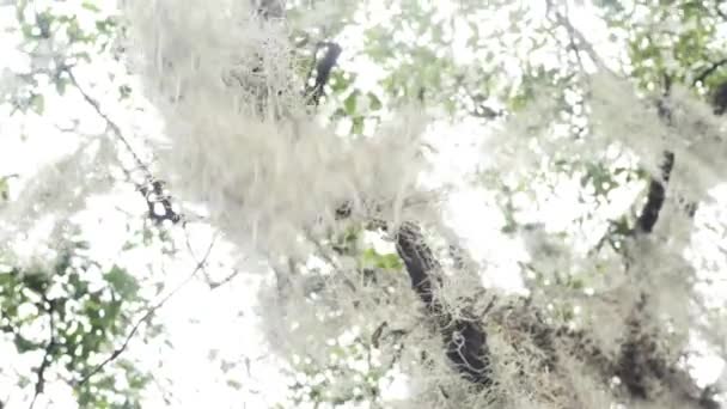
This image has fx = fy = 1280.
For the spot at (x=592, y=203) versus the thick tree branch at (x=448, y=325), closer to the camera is the thick tree branch at (x=448, y=325).
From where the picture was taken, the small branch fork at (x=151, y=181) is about 3.06 m away.
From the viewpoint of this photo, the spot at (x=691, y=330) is 3.33 m away.
